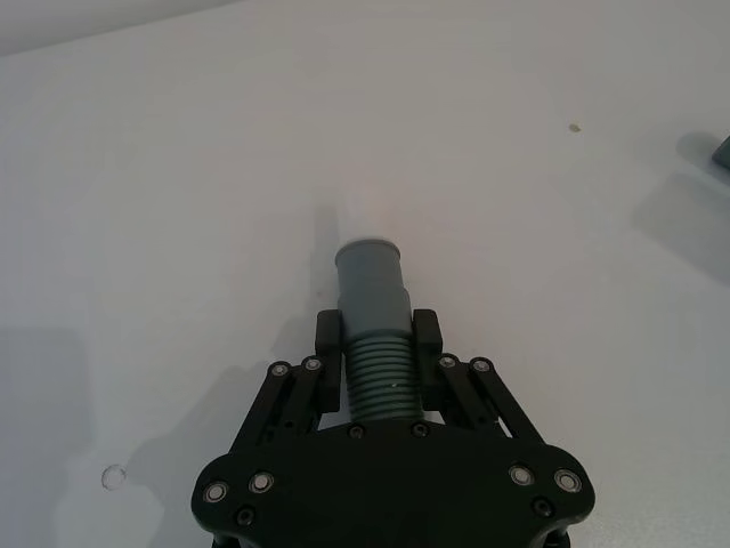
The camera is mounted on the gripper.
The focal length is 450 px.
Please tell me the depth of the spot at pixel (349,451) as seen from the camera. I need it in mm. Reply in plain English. The spot at pixel (349,451) sits 100 mm from the camera.
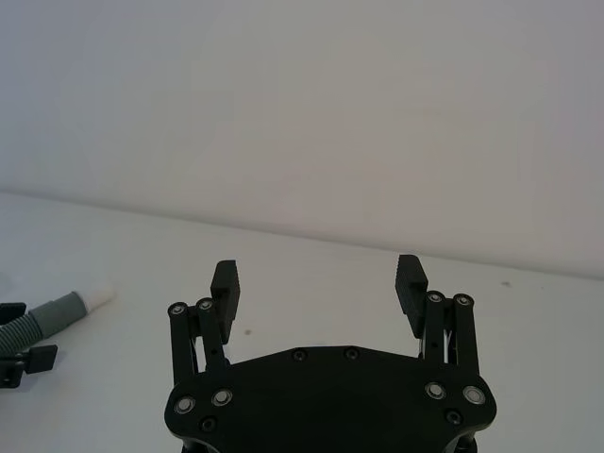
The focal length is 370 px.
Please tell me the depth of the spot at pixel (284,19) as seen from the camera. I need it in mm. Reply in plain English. The spot at pixel (284,19) sits 376 mm from the camera.
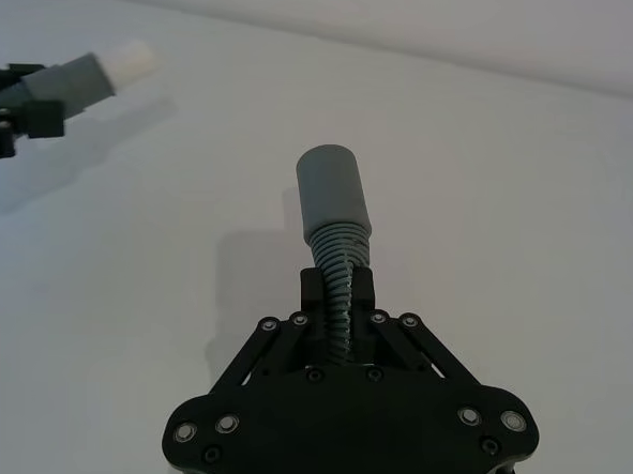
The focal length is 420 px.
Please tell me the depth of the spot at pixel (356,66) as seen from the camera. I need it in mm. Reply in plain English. The spot at pixel (356,66) sits 342 mm from the camera.
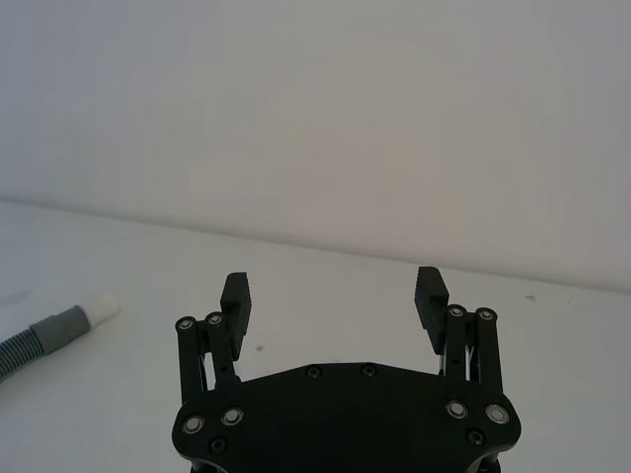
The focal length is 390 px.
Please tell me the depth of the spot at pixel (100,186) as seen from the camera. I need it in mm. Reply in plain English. The spot at pixel (100,186) sits 544 mm from the camera.
